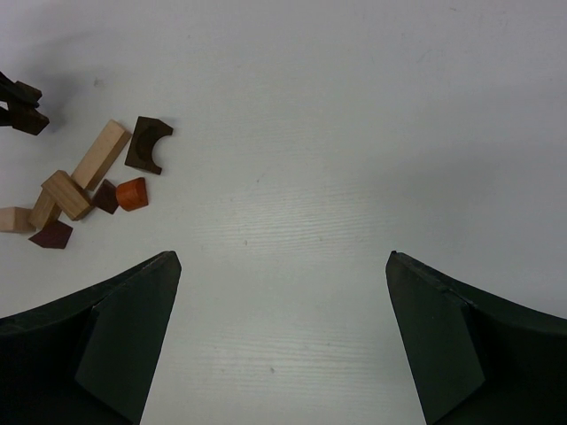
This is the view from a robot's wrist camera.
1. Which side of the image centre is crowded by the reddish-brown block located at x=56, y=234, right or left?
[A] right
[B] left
B
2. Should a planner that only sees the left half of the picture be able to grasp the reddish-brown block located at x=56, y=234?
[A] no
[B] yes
B
